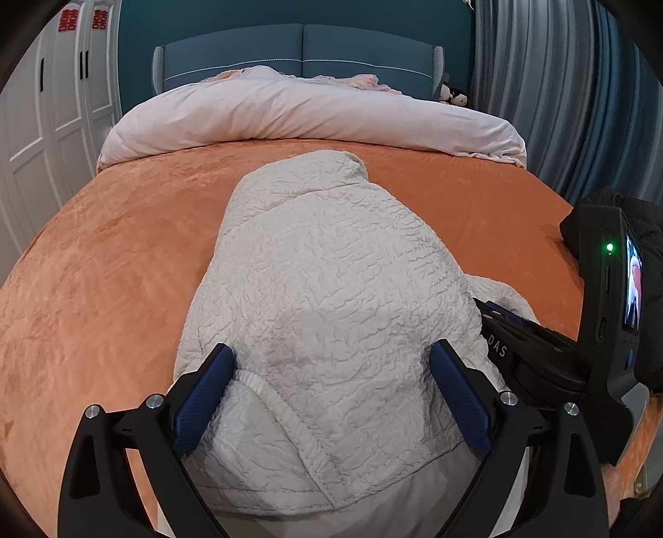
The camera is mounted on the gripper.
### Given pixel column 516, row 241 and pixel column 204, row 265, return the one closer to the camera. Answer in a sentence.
Looking at pixel column 516, row 241 and pixel column 204, row 265, what sits nearer the lens is pixel column 204, row 265.

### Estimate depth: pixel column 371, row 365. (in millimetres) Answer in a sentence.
From where the picture was taken, pixel column 371, row 365 is about 112 millimeters away.

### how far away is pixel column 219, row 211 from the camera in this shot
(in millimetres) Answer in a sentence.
Relative to the camera, pixel column 219, row 211 sits at a depth of 371 millimeters.

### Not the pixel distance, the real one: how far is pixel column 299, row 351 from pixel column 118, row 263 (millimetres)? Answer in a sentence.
A string stretched from pixel column 299, row 351 to pixel column 118, row 263 would measure 335 millimeters.

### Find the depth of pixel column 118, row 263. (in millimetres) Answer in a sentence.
The distance between the camera and pixel column 118, row 263 comes out to 271 millimeters.

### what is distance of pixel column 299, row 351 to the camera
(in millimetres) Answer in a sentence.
Pixel column 299, row 351 lies at roughly 113 millimeters from the camera.

